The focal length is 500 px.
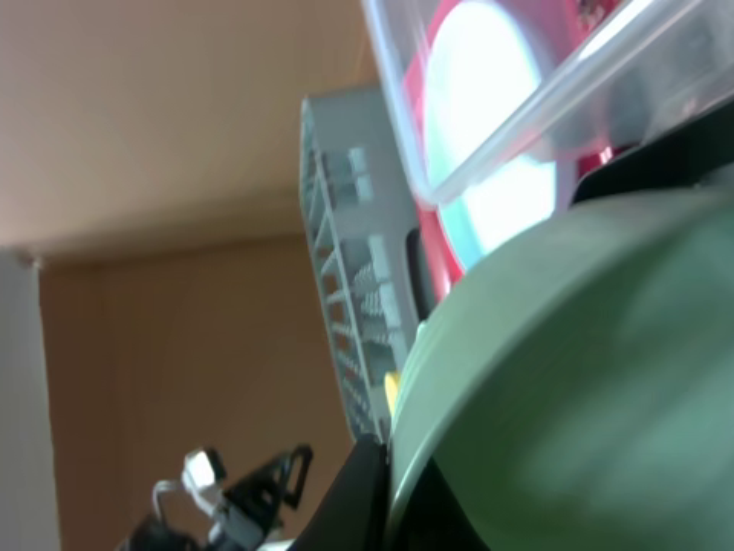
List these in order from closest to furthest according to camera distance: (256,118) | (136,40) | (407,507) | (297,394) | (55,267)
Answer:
(407,507)
(136,40)
(256,118)
(297,394)
(55,267)

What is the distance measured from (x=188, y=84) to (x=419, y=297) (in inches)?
17.19

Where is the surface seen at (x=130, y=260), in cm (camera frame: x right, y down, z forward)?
(-61.5, -3.8, 132.0)

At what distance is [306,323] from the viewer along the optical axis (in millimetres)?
1272

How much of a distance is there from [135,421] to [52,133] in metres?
0.79

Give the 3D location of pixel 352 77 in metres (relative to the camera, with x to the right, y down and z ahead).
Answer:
(-0.020, -0.284, 0.711)

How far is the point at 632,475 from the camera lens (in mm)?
129

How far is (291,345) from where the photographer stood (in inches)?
49.82

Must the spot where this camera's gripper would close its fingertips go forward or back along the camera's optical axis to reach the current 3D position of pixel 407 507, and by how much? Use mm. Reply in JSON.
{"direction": "back", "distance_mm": 29}

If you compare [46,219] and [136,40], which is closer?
[136,40]

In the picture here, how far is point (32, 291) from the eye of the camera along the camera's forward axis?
143.0 centimetres

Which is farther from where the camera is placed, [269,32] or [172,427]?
[172,427]

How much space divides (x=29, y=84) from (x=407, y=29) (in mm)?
635

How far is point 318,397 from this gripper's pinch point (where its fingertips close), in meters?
1.18

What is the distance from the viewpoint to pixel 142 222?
3.723 ft

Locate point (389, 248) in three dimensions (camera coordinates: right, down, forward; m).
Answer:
(0.024, -0.028, 0.516)

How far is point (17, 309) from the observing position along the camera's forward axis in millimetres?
1423

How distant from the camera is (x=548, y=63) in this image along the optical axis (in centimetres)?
23.5

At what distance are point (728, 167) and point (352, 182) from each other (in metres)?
0.39

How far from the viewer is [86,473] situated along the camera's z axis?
49.76 inches

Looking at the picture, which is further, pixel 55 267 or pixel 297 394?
pixel 55 267

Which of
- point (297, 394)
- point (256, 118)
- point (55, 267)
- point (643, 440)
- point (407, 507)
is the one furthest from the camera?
point (55, 267)

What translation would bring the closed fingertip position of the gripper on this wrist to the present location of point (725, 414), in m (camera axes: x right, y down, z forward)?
(0.088, 0.001, 0.027)

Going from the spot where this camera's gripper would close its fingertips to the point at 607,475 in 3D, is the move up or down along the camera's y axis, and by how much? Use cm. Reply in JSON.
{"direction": "down", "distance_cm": 1.9}

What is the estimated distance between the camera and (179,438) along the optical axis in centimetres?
125.2

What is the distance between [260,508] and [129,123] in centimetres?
57.5

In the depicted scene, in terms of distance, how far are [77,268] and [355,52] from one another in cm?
103.5
